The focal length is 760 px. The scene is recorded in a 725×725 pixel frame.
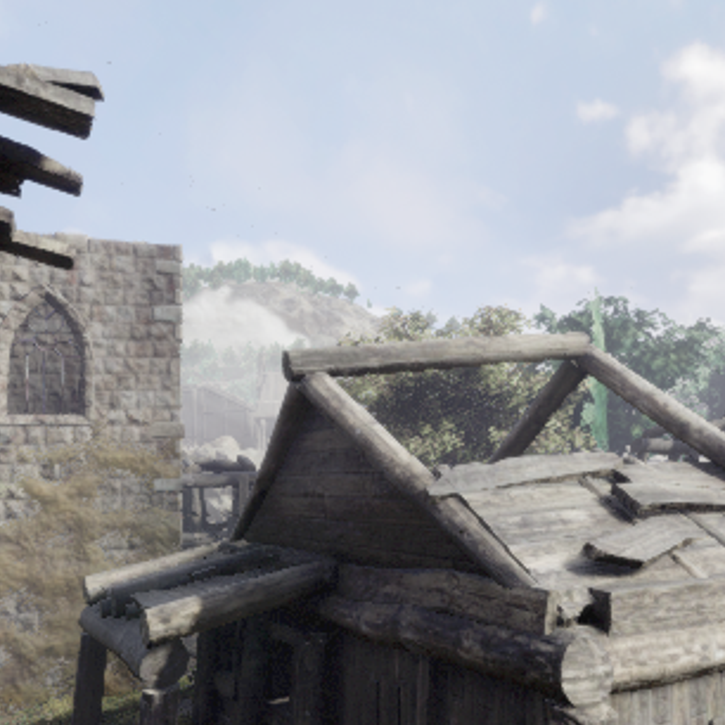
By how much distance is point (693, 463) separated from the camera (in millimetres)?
9985

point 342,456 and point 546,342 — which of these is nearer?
point 342,456

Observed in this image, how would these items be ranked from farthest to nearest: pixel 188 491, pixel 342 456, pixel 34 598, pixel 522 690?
pixel 188 491 > pixel 34 598 > pixel 342 456 > pixel 522 690

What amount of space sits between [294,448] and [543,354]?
13.6 ft

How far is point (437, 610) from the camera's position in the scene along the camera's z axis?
7.54 meters

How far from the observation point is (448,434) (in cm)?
3186

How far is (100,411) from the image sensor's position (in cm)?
1868

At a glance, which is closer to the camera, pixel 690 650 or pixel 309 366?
pixel 690 650

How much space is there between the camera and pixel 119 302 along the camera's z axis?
1926 cm

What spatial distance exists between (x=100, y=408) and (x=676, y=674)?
1530 cm

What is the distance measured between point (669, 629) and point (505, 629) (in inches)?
58.6

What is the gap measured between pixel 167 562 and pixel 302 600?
4006 millimetres

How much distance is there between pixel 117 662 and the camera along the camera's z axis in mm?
17759

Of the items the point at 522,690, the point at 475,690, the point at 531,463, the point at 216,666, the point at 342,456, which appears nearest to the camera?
the point at 522,690

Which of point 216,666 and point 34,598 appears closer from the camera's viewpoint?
point 216,666

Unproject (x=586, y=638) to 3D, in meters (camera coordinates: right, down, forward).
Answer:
(1.87, 2.30, 5.98)

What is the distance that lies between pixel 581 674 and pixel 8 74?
19.9 feet

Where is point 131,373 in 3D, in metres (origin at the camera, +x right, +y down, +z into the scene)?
(-5.41, 0.34, 19.03)

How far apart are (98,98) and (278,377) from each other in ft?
195

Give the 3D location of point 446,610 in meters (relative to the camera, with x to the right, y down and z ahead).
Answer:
(0.88, 2.50, 7.40)

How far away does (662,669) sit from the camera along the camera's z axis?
6.21 metres

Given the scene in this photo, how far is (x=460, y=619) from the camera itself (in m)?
7.17

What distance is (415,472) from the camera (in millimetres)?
8174
